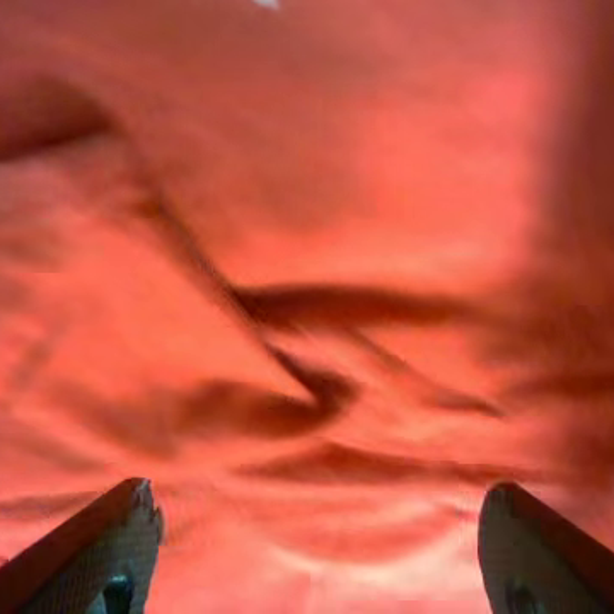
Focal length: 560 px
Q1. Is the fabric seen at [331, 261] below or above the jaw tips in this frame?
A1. above

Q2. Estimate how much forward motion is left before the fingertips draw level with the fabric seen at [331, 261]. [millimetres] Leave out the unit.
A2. 52

